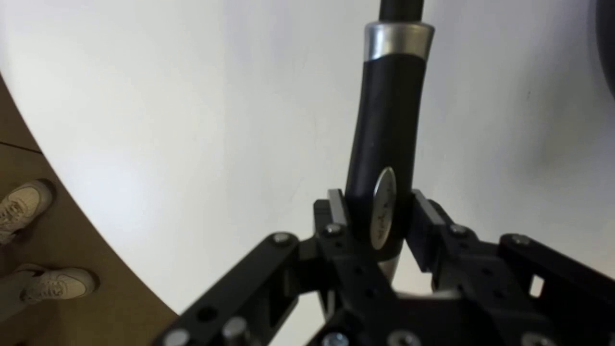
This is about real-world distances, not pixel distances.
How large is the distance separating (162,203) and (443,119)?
0.711 feet

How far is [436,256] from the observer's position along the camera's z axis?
0.436 ft

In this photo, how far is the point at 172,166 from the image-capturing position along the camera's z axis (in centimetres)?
26.6

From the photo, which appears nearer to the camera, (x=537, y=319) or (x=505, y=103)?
(x=537, y=319)

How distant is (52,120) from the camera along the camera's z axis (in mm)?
265

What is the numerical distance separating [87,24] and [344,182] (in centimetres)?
20.9

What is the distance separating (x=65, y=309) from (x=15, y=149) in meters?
0.567

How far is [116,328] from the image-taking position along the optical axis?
121.7cm

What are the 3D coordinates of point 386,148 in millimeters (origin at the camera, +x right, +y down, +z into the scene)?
(32, -10, 143)

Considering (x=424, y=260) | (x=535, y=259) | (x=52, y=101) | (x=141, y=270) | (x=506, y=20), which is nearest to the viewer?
(x=535, y=259)

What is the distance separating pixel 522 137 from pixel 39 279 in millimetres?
1377

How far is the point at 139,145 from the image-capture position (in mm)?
264

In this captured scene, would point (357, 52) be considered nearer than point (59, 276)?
Yes

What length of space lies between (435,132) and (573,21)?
102 mm

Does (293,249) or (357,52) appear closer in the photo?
(293,249)

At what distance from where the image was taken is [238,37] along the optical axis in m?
0.235

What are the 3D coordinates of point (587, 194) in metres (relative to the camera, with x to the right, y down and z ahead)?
(0.191, 0.014, 0.241)

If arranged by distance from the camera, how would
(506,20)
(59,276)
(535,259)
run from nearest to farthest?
(535,259), (506,20), (59,276)

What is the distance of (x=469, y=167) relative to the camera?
0.244 meters

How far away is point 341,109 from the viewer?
0.792ft

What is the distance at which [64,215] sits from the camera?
3.667ft

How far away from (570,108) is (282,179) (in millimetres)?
196

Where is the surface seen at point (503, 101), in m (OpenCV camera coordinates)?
(0.128, -0.047, 0.230)
